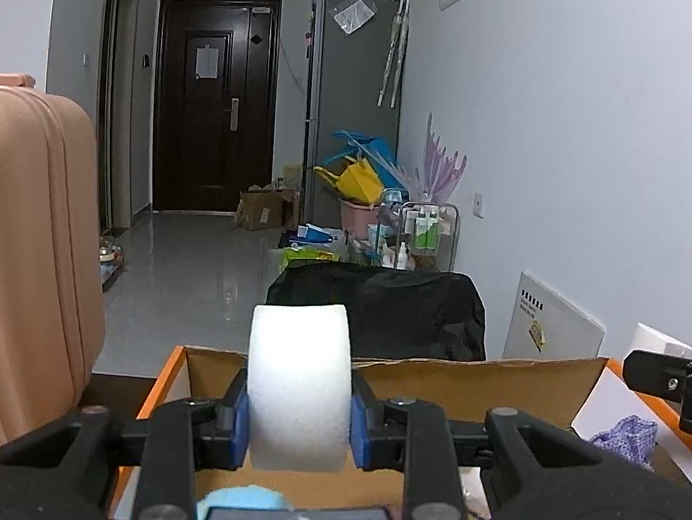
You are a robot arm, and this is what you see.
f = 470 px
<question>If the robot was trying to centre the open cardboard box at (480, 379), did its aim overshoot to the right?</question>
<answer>No</answer>
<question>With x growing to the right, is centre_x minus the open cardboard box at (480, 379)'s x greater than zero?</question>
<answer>No</answer>
